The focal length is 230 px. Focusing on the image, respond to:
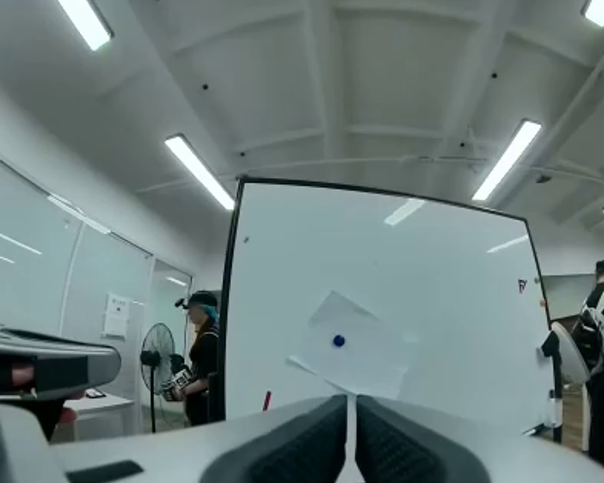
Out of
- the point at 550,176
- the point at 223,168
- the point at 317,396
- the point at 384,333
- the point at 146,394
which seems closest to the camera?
the point at 317,396

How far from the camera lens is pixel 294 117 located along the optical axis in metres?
2.98

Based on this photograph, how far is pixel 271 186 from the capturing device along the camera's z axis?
75.9 centimetres

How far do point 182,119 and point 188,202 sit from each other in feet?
4.77

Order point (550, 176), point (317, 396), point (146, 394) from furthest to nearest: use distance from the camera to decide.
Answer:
point (146, 394) > point (550, 176) > point (317, 396)

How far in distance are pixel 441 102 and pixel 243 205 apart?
9.770 ft

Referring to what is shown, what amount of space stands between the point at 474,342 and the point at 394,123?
10.008 ft

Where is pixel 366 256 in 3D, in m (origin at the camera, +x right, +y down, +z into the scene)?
(0.190, 0.041, 0.668)

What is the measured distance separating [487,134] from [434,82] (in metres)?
1.15

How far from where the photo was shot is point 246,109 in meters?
2.88

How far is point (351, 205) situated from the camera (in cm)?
74.2

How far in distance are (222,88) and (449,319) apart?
3.21 metres

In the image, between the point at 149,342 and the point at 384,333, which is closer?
the point at 384,333

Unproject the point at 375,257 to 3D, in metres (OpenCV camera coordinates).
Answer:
(0.219, 0.045, 0.666)

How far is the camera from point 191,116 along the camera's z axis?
2899mm

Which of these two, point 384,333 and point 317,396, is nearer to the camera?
point 317,396

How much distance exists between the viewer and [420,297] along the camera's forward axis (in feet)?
2.02

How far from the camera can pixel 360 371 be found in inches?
20.67

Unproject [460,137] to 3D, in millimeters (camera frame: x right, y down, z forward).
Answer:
(2099, -1535, 2681)

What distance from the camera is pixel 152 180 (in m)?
3.88

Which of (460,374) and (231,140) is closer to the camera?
(460,374)

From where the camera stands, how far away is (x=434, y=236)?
711 mm

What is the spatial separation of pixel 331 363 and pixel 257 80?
2.99 m
